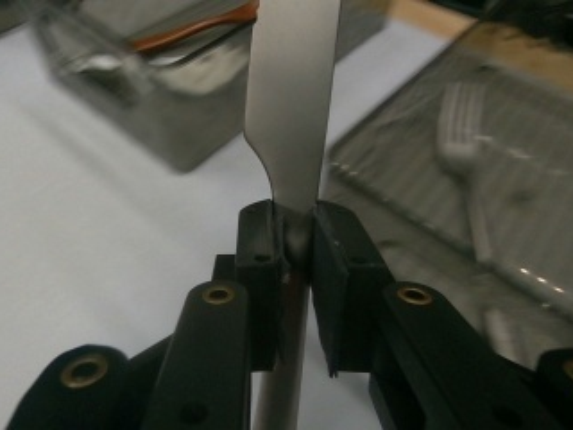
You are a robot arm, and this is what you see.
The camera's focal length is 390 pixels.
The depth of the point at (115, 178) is 0.227m.
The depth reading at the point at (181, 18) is 0.334m.
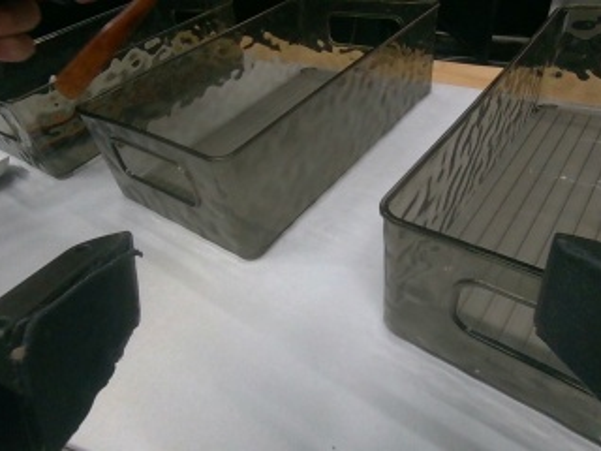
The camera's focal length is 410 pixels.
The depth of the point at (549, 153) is 0.287m.
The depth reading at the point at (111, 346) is 0.075m.
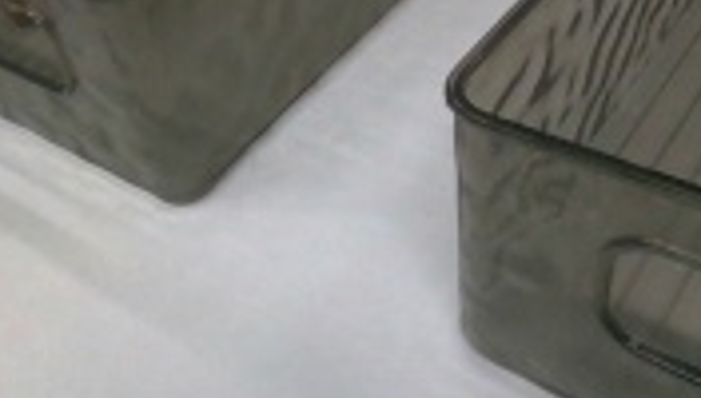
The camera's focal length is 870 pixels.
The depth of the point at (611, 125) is 0.252m.
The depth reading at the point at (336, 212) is 0.247m.
